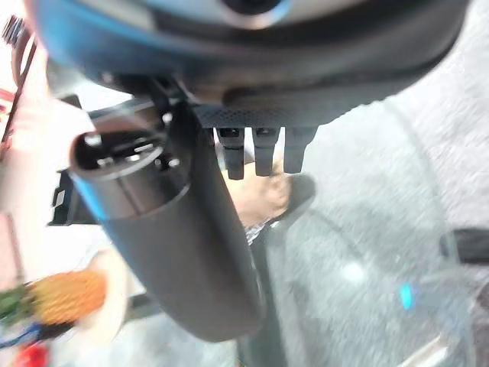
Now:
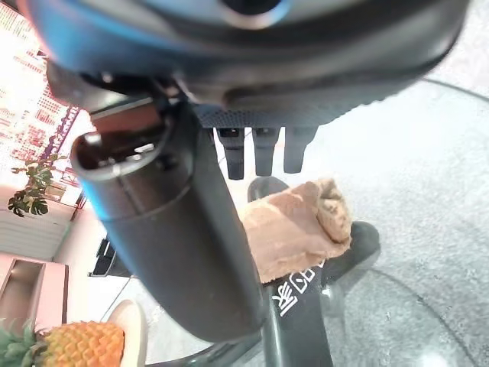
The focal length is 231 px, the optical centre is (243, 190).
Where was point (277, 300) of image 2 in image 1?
hidden
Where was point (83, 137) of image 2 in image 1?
on the gripper
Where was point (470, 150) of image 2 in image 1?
[391, 113]
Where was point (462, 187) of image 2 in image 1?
[380, 145]
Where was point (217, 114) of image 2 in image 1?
on the gripper
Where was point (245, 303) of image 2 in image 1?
on the gripper
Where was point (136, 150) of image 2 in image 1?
on the gripper
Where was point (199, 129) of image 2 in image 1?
on the gripper
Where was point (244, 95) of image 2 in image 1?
on the gripper
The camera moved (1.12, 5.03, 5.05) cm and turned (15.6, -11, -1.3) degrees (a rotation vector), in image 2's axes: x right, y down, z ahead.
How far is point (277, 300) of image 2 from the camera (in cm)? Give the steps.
In image 1: hidden, so can't triangulate
Depth by eye ~ 25.2 cm
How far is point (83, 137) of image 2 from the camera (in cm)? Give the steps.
In image 1: it moves with the camera, so can't triangulate
Depth by eye ~ 5.8 cm
